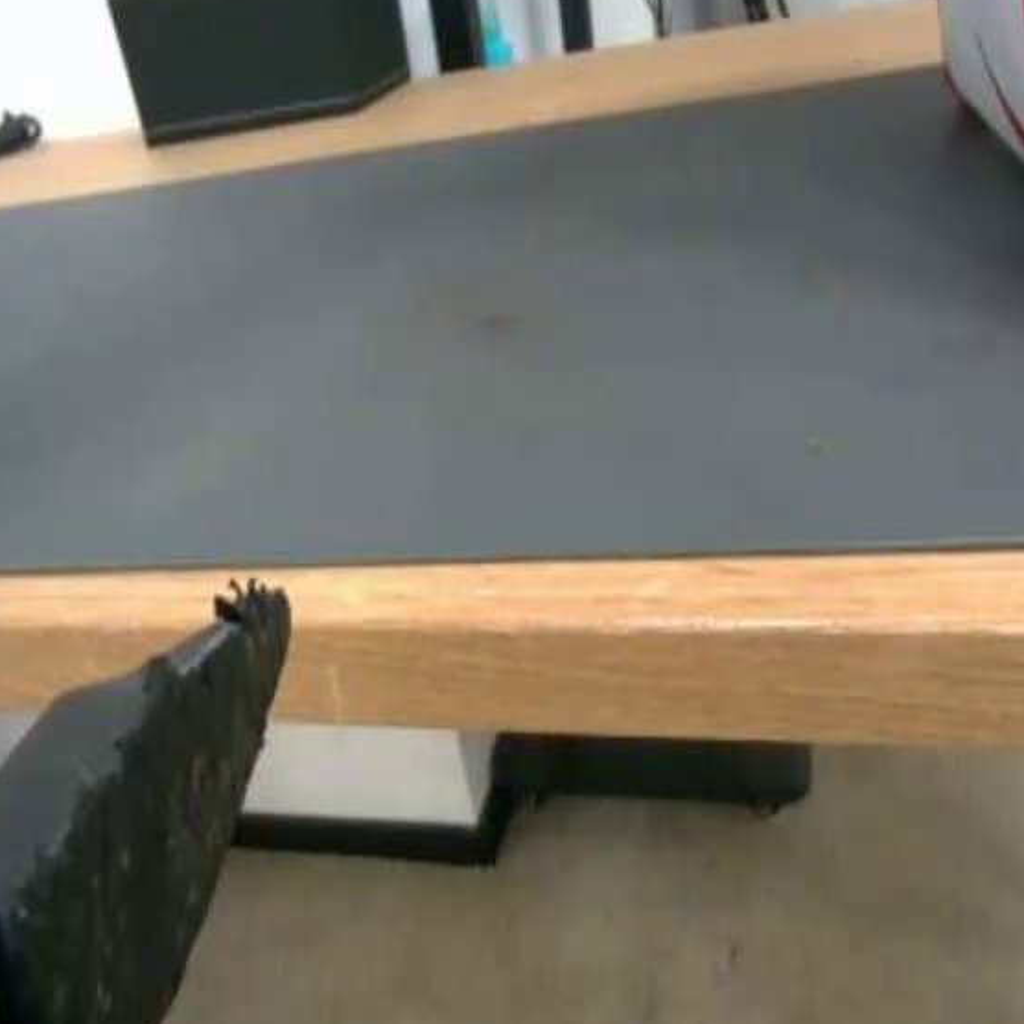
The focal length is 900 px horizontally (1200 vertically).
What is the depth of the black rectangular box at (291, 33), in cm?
73.2
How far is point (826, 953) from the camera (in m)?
1.077
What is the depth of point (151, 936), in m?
0.091
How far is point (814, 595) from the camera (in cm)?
20.4
